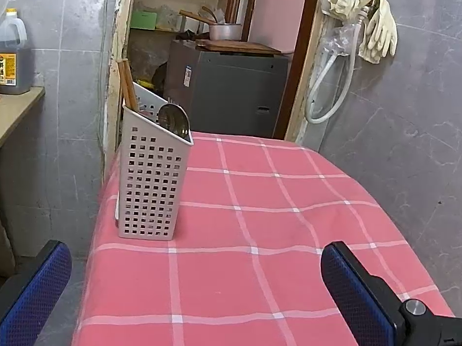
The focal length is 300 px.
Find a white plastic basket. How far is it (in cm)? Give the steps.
Location: (153, 158)
Edges: (120, 172), (184, 177)
Size in the image = √((184 − 120)² + (177 − 172)²) = 64 px
Real size ≈ 6.9 cm
Distance from the camera = focal length × real size ÷ size in the image = 300 × 6.9 ÷ 64 = 32.3 cm
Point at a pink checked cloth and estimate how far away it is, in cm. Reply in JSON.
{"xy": [213, 338], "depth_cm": 23.3}
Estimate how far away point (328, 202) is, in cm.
48.7
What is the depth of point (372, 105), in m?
0.899
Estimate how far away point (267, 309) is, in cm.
27.4
